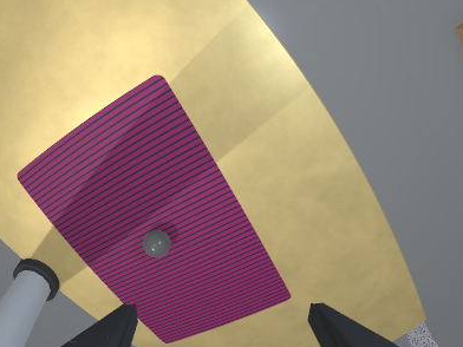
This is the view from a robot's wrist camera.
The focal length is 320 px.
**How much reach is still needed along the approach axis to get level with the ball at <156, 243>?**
Roughly 11.8 inches.

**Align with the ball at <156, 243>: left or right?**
Left.

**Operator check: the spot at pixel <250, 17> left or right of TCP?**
Right.

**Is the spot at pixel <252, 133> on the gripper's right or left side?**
Right.

